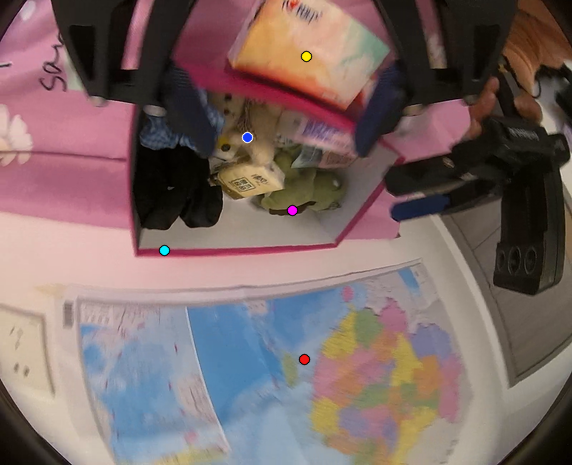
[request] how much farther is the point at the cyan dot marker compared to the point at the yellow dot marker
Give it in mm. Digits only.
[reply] 57
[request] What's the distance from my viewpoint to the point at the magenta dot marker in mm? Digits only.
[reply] 283
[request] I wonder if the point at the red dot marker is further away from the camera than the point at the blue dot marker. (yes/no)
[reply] Yes.
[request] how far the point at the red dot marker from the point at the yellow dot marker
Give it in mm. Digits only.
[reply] 331
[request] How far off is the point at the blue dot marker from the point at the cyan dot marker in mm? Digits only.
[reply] 144
